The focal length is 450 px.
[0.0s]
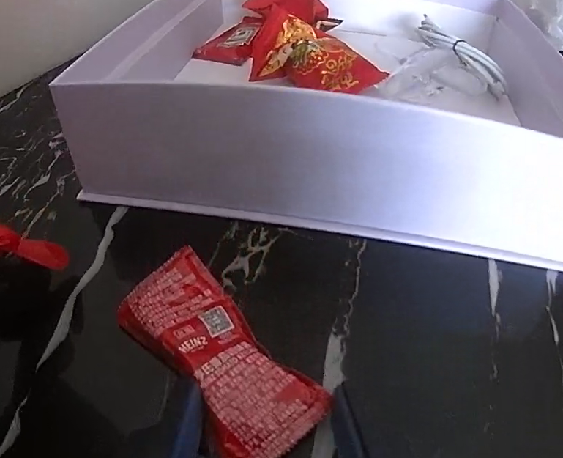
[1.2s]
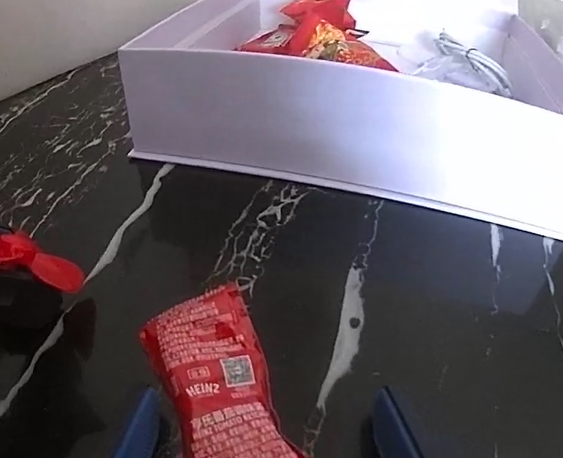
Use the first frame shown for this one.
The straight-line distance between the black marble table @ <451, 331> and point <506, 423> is 0.038 meters.
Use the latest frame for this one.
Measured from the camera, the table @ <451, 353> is 0.140 meters away.
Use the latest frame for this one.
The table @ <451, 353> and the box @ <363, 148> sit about 0.092 meters from each other.
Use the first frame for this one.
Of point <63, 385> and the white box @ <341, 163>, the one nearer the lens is point <63, 385>.
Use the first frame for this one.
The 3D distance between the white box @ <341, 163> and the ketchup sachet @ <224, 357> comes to 0.076 meters.
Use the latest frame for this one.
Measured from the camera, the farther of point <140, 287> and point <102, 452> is point <140, 287>.
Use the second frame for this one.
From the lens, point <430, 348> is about 0.141 meters away.
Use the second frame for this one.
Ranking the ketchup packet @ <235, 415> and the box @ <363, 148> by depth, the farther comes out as the box.
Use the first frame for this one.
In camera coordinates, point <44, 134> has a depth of 0.235 meters.
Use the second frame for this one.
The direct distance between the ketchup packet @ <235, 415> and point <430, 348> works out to 0.070 meters.
